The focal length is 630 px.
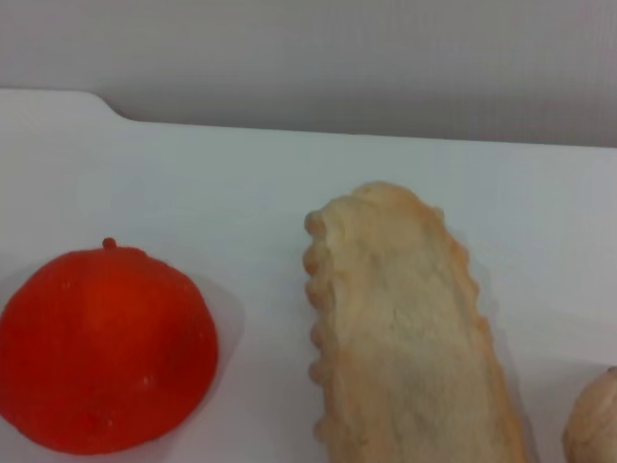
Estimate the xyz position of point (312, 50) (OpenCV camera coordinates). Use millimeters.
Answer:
(2, -95, 333)

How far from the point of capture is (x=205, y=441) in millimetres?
257

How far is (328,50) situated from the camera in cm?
32.9

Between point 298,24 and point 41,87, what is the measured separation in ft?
0.72

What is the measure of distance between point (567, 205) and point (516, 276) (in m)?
0.04

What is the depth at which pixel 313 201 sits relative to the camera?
0.32 m

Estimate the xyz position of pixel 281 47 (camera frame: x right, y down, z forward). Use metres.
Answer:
(-0.014, -0.098, 0.338)

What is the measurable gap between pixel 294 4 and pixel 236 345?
16.8 cm

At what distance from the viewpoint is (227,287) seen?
29.8cm

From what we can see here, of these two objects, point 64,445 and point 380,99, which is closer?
point 64,445

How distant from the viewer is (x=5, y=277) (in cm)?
33.3

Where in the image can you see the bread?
(415,341)

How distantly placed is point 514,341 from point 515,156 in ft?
0.31

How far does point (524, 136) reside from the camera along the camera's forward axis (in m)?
0.34

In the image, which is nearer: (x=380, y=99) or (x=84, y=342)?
(x=84, y=342)

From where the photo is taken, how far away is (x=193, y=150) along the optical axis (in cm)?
36.5

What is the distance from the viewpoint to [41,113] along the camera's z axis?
43.0 centimetres
